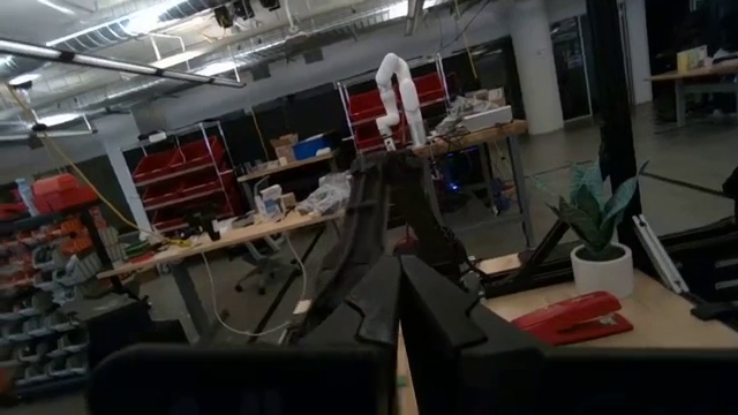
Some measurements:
Relative to the camera, pixel (121, 69) sits at a depth of 3.54 m.
From where the picture was taken, pixel (93, 219) is about 2.45 m away.
Pixel (49, 180) sits 2.28 m from the camera.
In this image, the depth of pixel (248, 269) is roughly 3.71 m.
The camera sees pixel (556, 106) at a depth of 4.86 m.
Looking through the camera, pixel (22, 355) is about 2.48 m away.
Judging by eye, pixel (308, 224) is 2.27 m from the camera.
The Euclidean distance from pixel (22, 355) to pixel (121, 69) measures 2.55 m.
